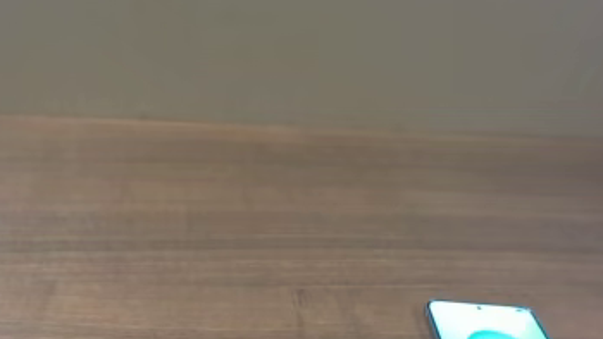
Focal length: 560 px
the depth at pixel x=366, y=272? 42.2 cm
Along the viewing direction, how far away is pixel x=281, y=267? 41.0 cm
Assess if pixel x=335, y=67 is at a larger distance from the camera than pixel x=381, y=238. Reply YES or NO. YES
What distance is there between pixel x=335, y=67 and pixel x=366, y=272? 26.1 cm
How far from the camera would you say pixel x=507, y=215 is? 52.5 cm
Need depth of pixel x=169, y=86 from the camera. 58.2 cm
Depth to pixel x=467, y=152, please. 63.6 cm
